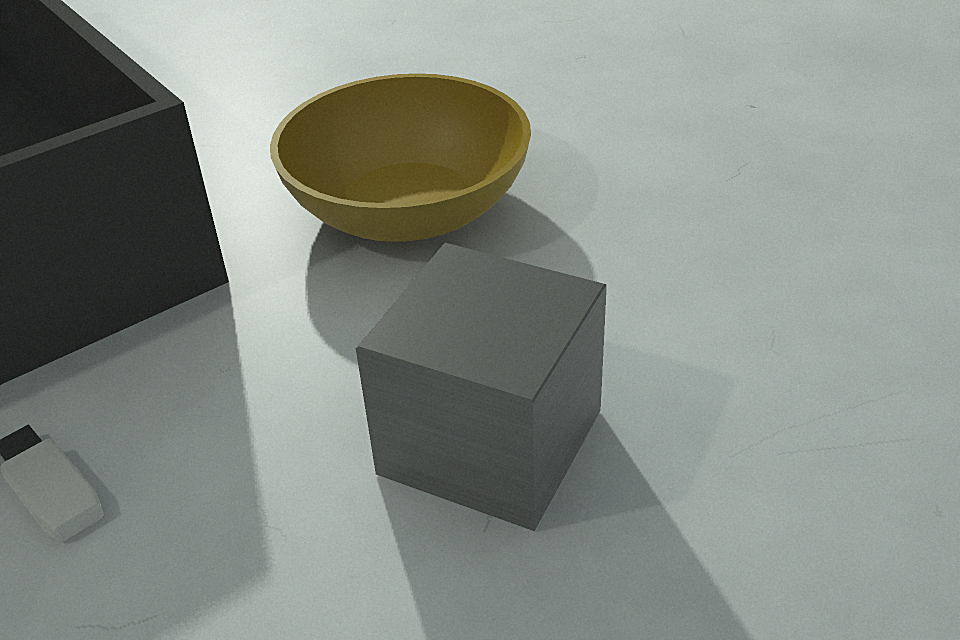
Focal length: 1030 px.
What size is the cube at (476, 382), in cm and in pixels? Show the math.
Real size ≈ 7.2 cm
Edges: (436, 495), (520, 262)
Size in pixels = √((520 - 436)² + (495 - 262)²) = 248 px
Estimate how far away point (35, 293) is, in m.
0.340
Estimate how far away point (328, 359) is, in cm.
35.2
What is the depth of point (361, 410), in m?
0.332
